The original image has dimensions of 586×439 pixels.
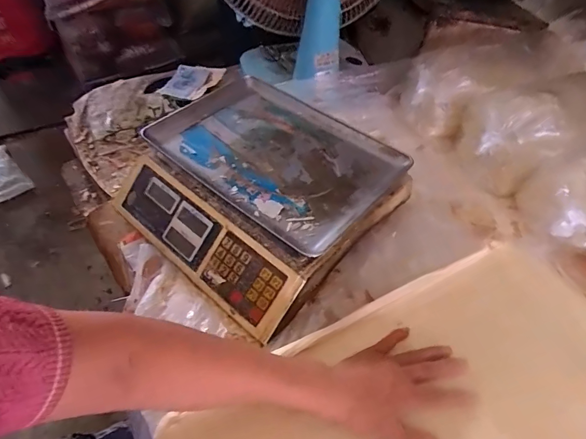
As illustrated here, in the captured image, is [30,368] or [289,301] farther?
[289,301]

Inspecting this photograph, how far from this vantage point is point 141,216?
579mm

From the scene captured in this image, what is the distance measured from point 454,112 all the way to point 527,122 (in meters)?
0.13

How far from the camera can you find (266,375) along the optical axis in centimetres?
35.8

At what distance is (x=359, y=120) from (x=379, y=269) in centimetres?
32.8

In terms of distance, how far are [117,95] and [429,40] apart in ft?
2.12

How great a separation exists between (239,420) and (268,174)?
0.31 meters

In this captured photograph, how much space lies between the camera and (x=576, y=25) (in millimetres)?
773

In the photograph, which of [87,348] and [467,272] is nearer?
[87,348]

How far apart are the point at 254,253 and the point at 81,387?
24.8 cm

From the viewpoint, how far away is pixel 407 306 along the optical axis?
1.577 feet

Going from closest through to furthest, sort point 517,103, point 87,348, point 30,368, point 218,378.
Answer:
1. point 30,368
2. point 87,348
3. point 218,378
4. point 517,103

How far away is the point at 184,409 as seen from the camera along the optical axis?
343mm

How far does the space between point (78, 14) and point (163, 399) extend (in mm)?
1469

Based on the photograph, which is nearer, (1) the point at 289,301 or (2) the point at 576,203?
(1) the point at 289,301

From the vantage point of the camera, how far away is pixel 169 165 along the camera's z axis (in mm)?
575

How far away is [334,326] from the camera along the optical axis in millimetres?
451

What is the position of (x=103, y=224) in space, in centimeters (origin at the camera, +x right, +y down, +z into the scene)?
(-31.4, 0.9, 64.9)

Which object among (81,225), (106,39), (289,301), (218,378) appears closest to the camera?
(218,378)

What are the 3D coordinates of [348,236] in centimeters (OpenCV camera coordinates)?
(7.1, 2.2, 50.8)

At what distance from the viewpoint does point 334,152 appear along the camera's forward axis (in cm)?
58.0

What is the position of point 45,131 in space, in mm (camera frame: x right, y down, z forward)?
(-867, -306, 1377)

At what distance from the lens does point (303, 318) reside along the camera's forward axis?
51.0 centimetres
